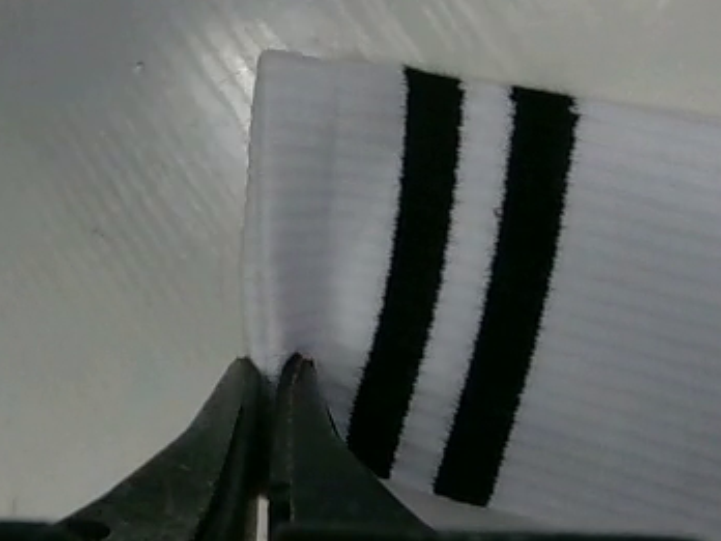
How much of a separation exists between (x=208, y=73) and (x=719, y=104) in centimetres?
8.7

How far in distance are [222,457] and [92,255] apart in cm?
8.1

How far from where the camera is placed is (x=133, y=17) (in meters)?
0.151

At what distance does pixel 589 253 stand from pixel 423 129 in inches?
1.37

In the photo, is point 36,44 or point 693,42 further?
point 36,44

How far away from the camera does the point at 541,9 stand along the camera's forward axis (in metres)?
0.134

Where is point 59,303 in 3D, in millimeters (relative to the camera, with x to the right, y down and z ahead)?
(-63, 7, 167)

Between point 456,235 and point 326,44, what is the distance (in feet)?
0.132

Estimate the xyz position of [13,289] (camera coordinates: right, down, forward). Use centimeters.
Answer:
(-7.4, 0.4, 16.9)

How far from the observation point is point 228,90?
0.488 feet

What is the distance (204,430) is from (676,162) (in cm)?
8.5

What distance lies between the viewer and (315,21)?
0.467 ft

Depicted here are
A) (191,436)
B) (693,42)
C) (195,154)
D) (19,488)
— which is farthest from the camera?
(19,488)

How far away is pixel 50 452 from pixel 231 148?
0.081 meters

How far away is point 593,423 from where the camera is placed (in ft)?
0.473

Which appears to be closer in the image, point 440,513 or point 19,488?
point 440,513

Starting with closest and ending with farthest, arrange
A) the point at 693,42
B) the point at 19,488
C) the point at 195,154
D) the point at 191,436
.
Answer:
the point at 191,436, the point at 693,42, the point at 195,154, the point at 19,488

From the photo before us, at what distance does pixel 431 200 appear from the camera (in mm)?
143

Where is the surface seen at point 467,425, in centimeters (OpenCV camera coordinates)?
(1.9, 2.8, 14.9)

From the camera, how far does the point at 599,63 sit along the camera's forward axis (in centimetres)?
13.3

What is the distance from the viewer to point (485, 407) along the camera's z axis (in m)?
0.147

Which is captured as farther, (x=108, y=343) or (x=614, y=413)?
(x=108, y=343)

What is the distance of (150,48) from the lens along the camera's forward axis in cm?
15.1
